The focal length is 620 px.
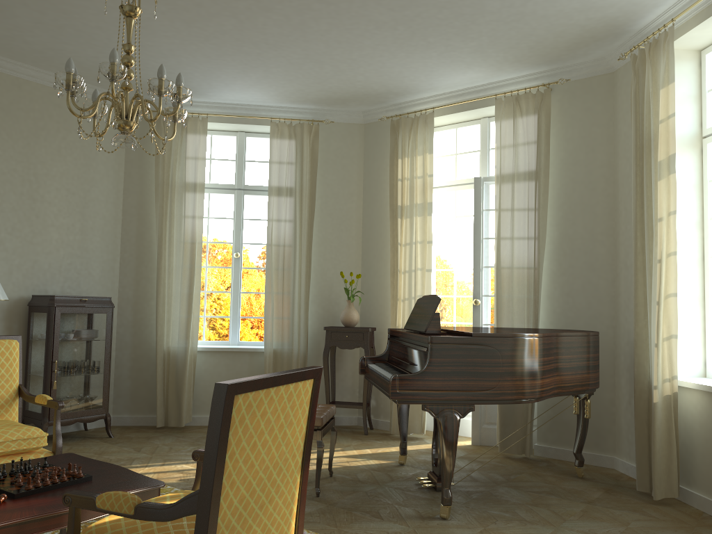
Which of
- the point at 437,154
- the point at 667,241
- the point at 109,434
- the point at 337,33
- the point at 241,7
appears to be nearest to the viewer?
the point at 667,241

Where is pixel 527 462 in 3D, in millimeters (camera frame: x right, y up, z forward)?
(1519, -1729, 5465)

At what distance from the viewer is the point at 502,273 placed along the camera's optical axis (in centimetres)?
580

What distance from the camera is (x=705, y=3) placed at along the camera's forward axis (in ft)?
14.2

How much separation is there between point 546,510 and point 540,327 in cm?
201

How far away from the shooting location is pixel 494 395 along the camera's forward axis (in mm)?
3949

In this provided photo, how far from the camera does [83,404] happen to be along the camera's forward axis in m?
5.86

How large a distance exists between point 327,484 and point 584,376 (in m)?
2.07

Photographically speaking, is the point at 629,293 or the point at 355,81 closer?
the point at 629,293

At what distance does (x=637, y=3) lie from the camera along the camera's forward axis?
453cm

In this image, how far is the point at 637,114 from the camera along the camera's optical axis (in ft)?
15.8

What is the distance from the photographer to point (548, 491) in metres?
4.56

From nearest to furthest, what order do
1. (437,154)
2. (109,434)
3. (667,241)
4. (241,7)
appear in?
(667,241)
(241,7)
(109,434)
(437,154)

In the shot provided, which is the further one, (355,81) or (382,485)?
(355,81)

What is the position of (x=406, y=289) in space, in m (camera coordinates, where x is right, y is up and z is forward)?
(0.53, -0.24, 6.50)

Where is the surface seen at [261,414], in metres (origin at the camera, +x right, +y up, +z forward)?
(-0.32, -0.49, 2.06)

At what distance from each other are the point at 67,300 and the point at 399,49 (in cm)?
382

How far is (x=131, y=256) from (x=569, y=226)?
459cm

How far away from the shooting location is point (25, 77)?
19.8ft

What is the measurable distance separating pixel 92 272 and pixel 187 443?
2116mm

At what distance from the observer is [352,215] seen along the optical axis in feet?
23.5

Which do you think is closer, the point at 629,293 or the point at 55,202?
the point at 629,293

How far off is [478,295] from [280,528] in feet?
14.0
